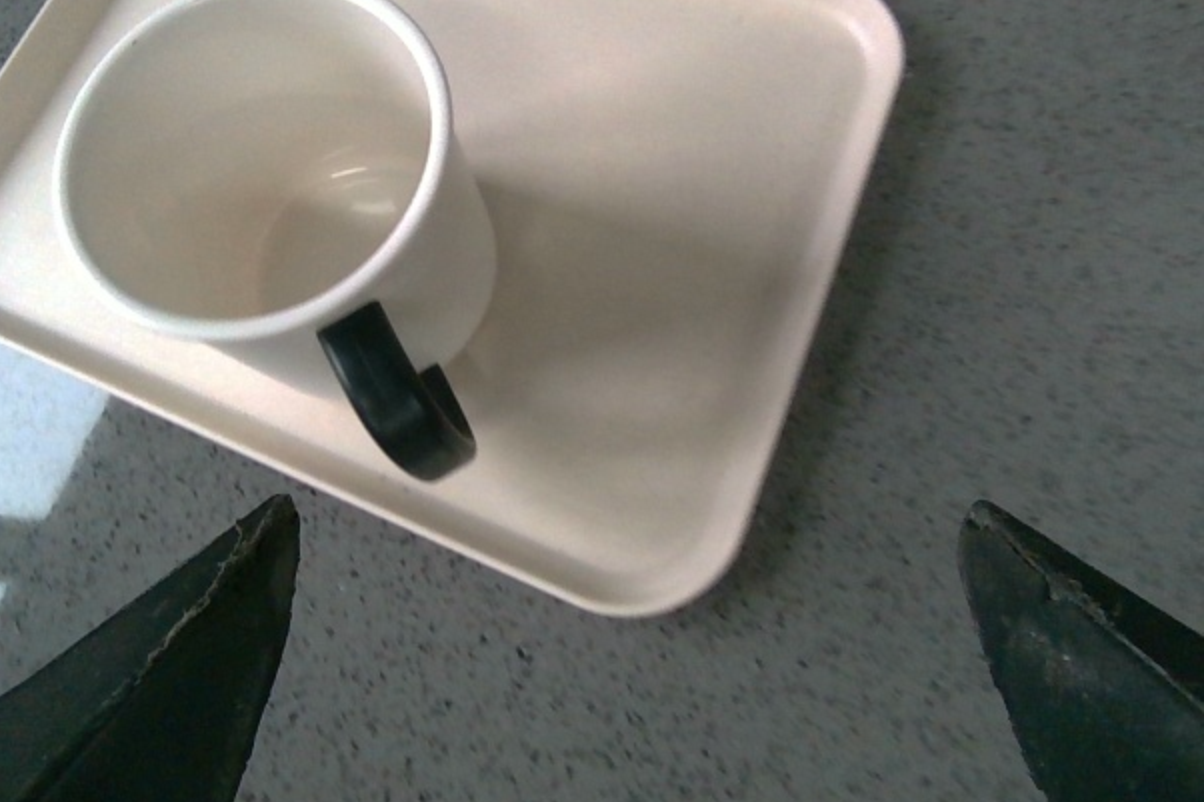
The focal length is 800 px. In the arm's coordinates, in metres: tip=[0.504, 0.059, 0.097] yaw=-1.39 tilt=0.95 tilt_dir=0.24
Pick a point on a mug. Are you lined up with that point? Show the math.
Mug: at (269, 199)
Going straight down, the gripper lands at: (628, 617)
Error right in the image: about -0.114 m
Error up in the image: about 0.127 m
Image right, in the arm's axes = (cos(yaw), sin(yaw)) = (cos(-1.39), sin(-1.39)) = (0.180, -0.984)
Image up, in the arm's axes = (-sin(yaw), cos(yaw)) = (0.984, 0.180)
Move = error right * image right + error up * image up = -0.114 * (0.180, -0.984) + 0.127 * (0.984, 0.180) = (0.104, 0.135) m
Goal = tip + move = (0.504, 0.059) + (0.104, 0.135) = (0.608, 0.194) m
Distance to move = sqrt(0.104^2 + 0.135^2) = 0.170 m
Lined up (within 0.02 m)? 0.170 >= 0.02, so no
